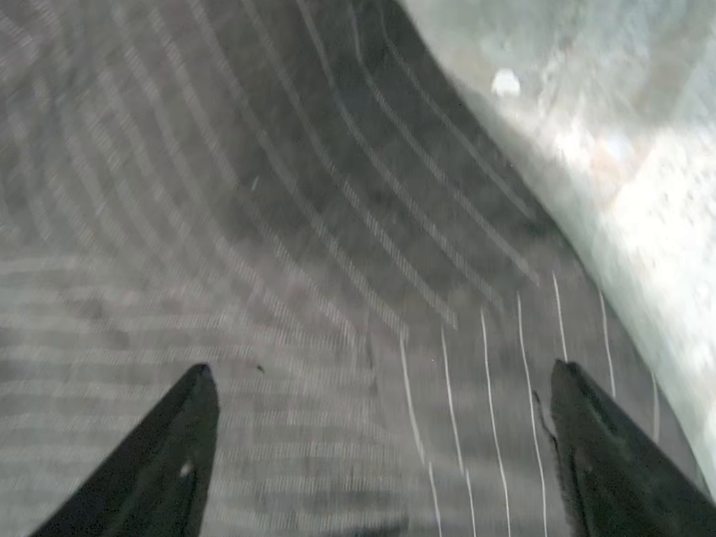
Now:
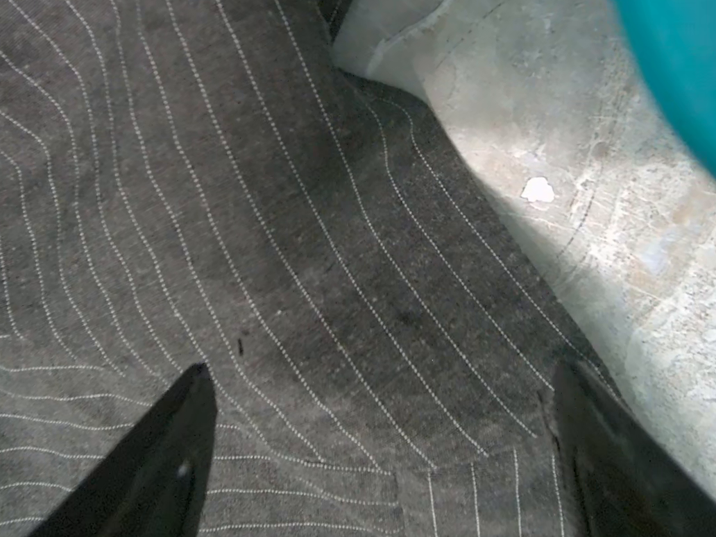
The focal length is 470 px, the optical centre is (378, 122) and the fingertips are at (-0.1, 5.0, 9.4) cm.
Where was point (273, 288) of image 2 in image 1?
[248, 160]
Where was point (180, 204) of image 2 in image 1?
[157, 82]
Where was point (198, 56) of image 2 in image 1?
out of view
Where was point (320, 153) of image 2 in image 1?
[290, 26]
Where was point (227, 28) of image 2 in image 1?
out of view
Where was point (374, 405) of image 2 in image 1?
[347, 275]
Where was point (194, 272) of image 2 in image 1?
[172, 148]
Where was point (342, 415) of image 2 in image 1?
[318, 282]
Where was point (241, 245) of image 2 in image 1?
[216, 117]
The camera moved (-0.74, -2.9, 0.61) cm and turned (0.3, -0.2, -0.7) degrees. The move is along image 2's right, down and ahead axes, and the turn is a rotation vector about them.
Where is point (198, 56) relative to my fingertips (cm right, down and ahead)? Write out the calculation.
Match in image 1: out of view, so can't triangulate
Estimated depth ≈ 12.4 cm
Right of the camera ≈ -4.8 cm
Down from the camera ≈ -1.6 cm
Offset = (right, down, depth) - fingertips = (-4.8, -1.6, 12.4) - (-0.1, 5.0, 9.4) = (-4.7, -6.6, 3.0) cm
Would closing now pinch that exact spot? no
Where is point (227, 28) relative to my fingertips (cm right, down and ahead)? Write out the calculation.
Match in image 1: out of view, so can't triangulate
Estimated depth ≈ 12.4 cm
Right of the camera ≈ -4.0 cm
Down from the camera ≈ -2.3 cm
Offset = (right, down, depth) - fingertips = (-4.0, -2.3, 12.4) - (-0.1, 5.0, 9.4) = (-3.9, -7.3, 3.0) cm
Would closing now pinch that exact spot? no
